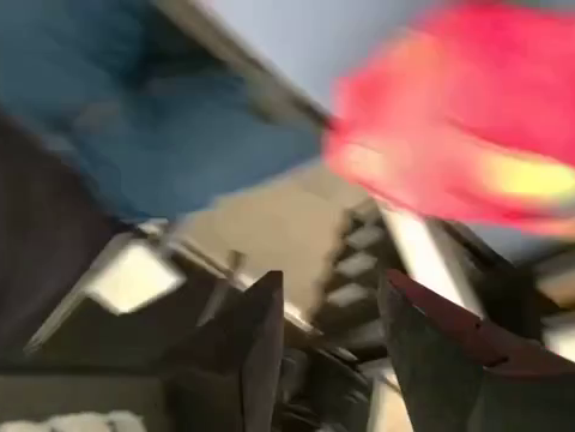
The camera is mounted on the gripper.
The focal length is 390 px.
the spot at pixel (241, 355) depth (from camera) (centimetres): 6.0
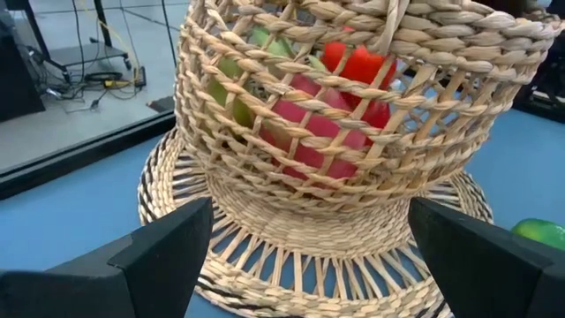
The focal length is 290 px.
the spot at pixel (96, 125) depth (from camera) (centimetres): 195.8
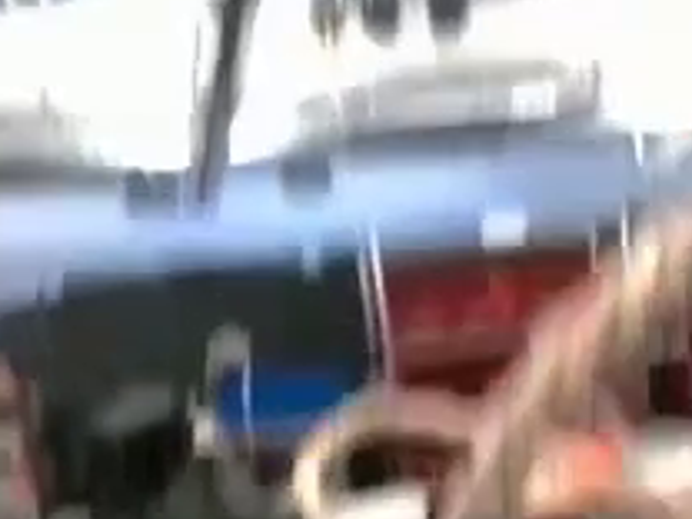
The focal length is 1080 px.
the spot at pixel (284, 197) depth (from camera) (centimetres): 414.3
